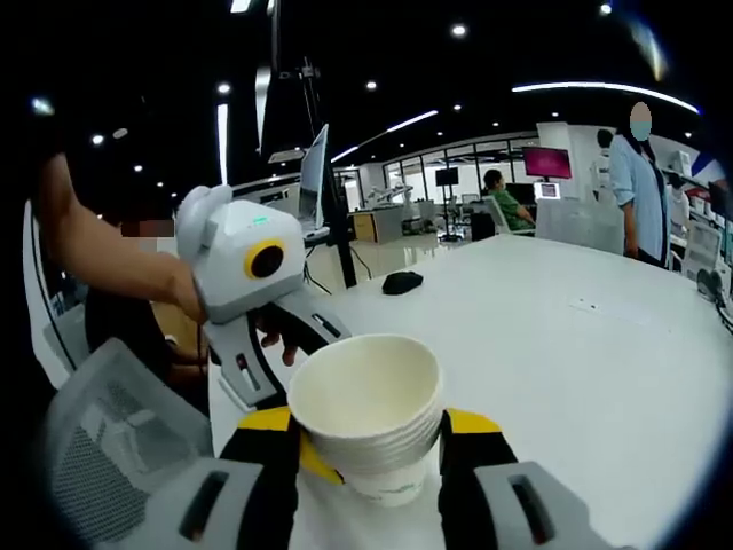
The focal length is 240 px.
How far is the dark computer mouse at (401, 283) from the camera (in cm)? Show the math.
Physical size ≈ 8.8 cm
Edges: (384, 283), (422, 283)
Size in pixels = 422 - 384 = 38 px
Distance = focal length · physical size / size in pixels = 240 · 8.8 / 38 = 55.6 cm
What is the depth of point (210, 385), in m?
0.301
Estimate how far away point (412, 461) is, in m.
0.081
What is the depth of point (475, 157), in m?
4.225
